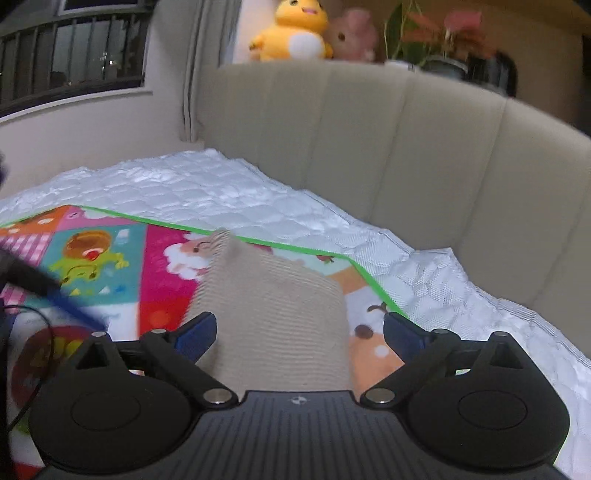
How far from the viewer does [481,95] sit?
32.5 cm

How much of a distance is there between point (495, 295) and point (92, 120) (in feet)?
5.855

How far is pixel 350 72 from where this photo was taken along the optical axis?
46.8 centimetres

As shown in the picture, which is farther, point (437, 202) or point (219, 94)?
point (219, 94)

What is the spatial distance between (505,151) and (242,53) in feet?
2.899

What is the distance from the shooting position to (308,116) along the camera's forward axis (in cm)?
55.9

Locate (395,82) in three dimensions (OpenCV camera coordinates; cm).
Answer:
(17.3, -30.3, 41.4)

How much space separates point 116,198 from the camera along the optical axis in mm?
470

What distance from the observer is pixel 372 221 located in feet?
1.693

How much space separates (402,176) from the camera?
0.452m

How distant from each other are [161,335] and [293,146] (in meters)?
0.585

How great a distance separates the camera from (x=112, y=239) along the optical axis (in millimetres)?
352

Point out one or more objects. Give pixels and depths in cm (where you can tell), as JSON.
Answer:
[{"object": "garment", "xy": [273, 309]}, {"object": "plush", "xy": [291, 33], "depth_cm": 71.2}, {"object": "quilt", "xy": [206, 184], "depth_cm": 57.6}, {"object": "mat", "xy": [111, 266], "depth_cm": 30.3}]

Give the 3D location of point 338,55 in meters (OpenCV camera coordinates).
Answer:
(0.148, -0.741, 0.861)

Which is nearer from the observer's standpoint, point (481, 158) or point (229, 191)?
point (481, 158)

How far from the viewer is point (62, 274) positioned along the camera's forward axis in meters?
0.267

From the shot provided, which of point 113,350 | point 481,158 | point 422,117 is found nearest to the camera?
point 113,350

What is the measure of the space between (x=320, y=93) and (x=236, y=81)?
1.088ft
